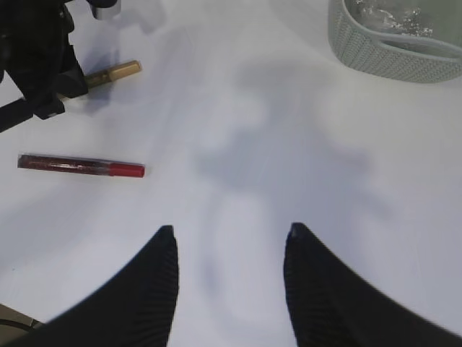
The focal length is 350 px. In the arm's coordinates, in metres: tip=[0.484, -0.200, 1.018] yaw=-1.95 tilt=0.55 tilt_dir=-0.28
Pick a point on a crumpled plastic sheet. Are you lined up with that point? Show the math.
Crumpled plastic sheet: pixel (394, 19)
Spot straight below the gripper: (238, 213)
Error right in the picture ≈ 0.158 m
Error up in the picture ≈ 0.192 m
Picture right, in the arm's axes = (cos(yaw), sin(yaw)) = (cos(-1.95), sin(-1.95)) = (-0.370, -0.929)
Picture up, in the arm's axes = (-sin(yaw), cos(yaw)) = (0.929, -0.370)
Move = error right · picture right + error up · picture up = 0.158 · (-0.370, -0.929) + 0.192 · (0.929, -0.370) = (0.120, -0.218) m
New position = tip + move = (0.484, -0.200) + (0.120, -0.218) = (0.604, -0.418) m
Length of the move = √(0.120² + (-0.218)²) = 0.249 m
Lined up (within 0.02 m)? 0.249 ≥ 0.02, so no
